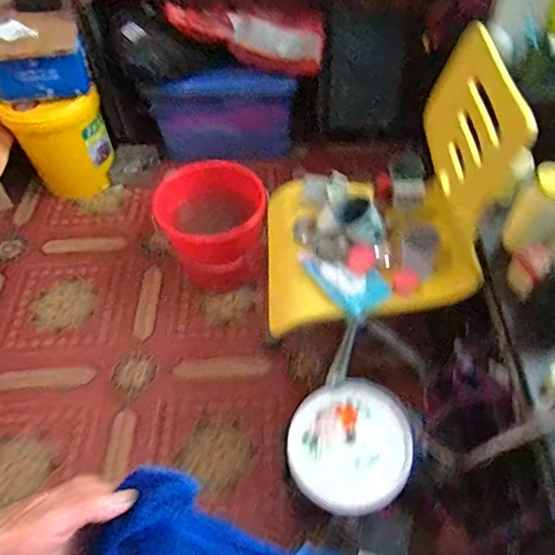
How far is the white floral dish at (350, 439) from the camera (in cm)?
102.0
